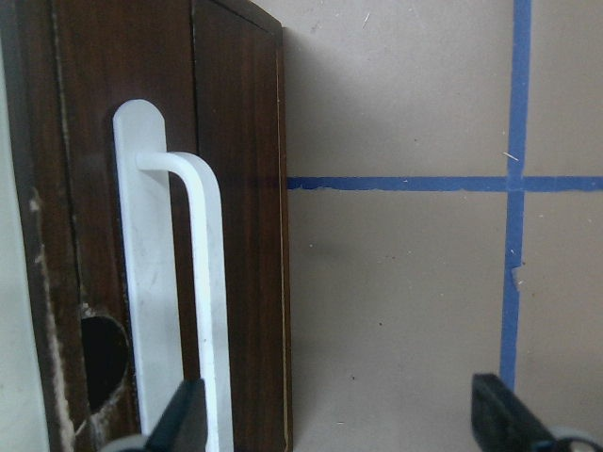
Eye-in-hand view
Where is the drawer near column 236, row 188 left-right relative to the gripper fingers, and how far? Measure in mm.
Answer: Estimate: 53mm to the left.
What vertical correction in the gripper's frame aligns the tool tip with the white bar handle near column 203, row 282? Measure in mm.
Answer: Move the gripper 34mm up.
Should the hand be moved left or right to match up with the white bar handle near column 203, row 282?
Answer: I'd say left.
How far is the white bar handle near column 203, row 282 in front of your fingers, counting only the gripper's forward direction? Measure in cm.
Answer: About 2.1cm, forward only.
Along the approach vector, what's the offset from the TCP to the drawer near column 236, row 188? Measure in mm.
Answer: Still 109mm.
